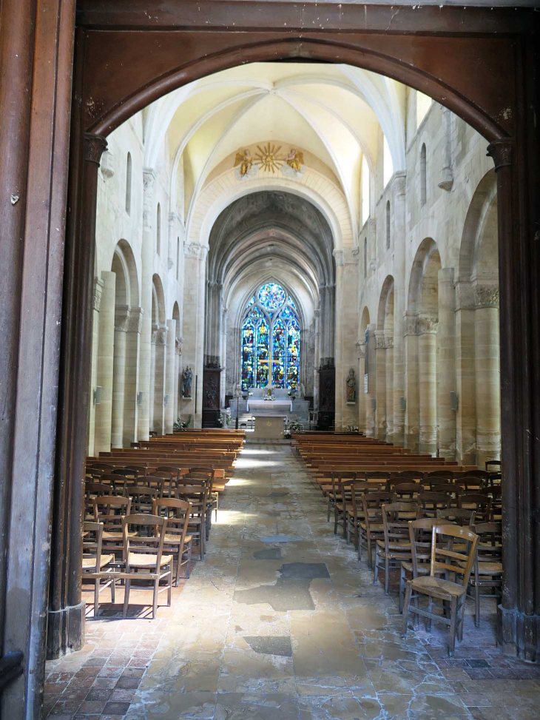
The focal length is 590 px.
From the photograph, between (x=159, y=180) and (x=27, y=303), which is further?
(x=159, y=180)

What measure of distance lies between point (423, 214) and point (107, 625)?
1376 cm

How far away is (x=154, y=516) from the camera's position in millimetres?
5496

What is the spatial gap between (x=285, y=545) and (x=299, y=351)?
4571 cm

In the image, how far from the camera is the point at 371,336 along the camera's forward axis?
2219cm

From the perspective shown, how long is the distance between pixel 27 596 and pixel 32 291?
1.26 m

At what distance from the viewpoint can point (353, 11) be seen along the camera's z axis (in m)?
5.09

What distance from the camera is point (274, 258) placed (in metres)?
47.7

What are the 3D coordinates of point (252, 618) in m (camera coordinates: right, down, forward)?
(-0.15, 2.30, 5.24)

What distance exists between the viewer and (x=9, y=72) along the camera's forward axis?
2424mm

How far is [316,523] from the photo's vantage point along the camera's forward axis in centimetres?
947

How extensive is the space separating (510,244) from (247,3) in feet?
10.1

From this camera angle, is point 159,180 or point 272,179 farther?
point 272,179

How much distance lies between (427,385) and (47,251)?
1482 cm

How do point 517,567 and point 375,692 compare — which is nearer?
point 375,692

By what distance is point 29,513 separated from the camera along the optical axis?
2465 millimetres

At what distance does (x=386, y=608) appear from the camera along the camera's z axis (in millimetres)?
5625

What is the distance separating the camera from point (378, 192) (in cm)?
2178

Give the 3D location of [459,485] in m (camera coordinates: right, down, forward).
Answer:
(2.89, 1.91, 8.98)

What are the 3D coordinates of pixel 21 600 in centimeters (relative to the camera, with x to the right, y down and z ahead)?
(-101, 98, 239)

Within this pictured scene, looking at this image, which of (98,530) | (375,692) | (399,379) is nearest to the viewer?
(375,692)

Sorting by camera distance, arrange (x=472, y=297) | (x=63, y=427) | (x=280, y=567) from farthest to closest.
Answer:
(x=472, y=297)
(x=280, y=567)
(x=63, y=427)

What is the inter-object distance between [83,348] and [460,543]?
4686 millimetres
